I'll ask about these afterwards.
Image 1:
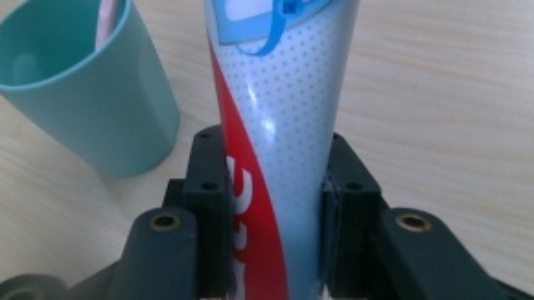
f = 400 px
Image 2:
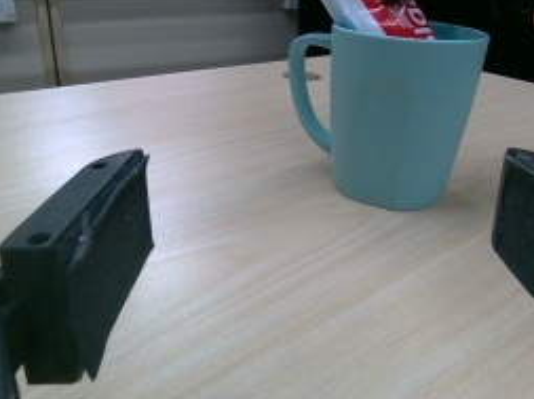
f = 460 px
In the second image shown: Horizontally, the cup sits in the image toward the right.
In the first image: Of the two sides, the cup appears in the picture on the left.
